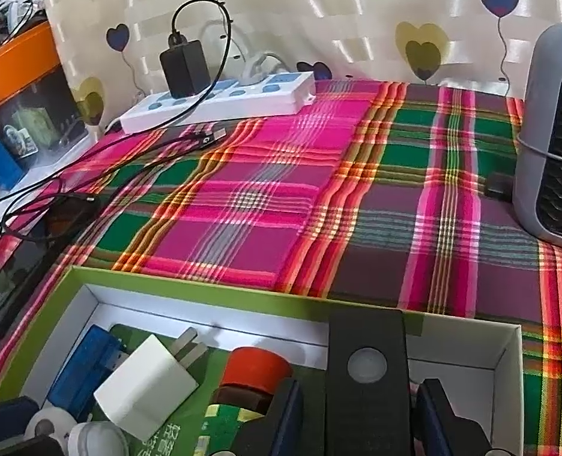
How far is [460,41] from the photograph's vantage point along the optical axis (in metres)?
0.339

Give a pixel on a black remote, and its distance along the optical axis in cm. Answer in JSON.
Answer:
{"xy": [368, 410], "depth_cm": 9.7}

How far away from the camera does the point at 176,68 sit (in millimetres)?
406

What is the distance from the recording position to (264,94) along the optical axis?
1.215 ft

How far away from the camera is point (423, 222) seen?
21.0 centimetres

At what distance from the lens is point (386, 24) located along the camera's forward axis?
0.366 m

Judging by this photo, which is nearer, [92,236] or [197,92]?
[92,236]

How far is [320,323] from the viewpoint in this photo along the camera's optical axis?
149mm

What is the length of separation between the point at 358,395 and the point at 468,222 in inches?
5.63

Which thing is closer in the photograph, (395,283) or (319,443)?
(319,443)

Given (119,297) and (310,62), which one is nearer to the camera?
(119,297)

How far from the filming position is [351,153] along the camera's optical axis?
291 millimetres

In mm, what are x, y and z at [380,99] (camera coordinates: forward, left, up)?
(370, -100, 140)

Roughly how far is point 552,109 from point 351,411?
159 mm

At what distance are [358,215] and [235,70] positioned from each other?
13.89 inches

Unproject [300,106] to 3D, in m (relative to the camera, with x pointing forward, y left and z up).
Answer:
(0.378, -0.016, 0.129)

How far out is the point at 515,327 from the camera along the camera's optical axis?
4.31 inches

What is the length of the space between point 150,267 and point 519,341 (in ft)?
0.707
